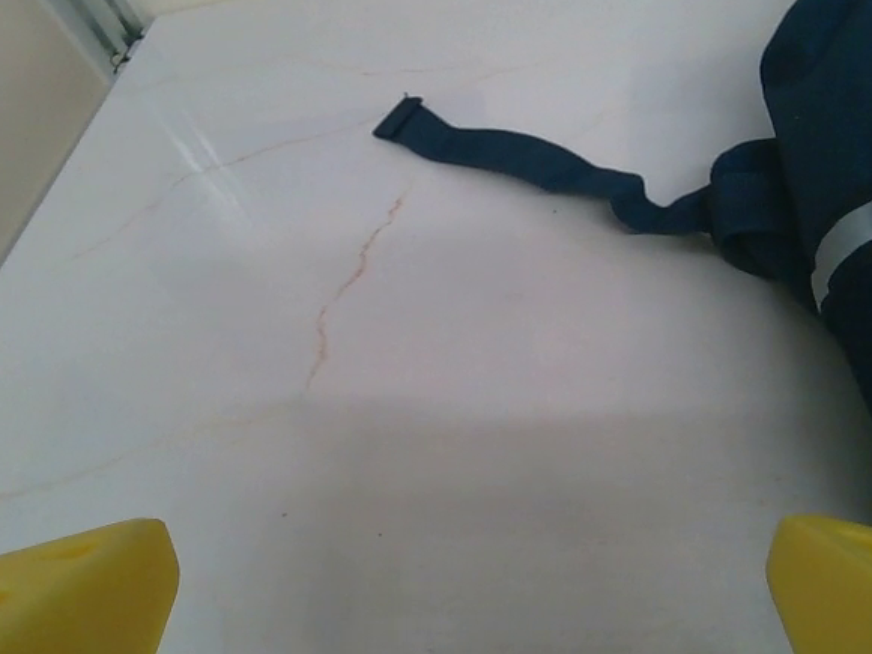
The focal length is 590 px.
**Question:** how far ahead of the gripper tips is the loose strap at (505, 157) along its axis
Report lengths in millimeters. A rough figure will do. Number only.
**Answer:** 186

**Question:** In the gripper's camera frame: up or down to point at the loose strap at (505, 157)?
**Answer:** up

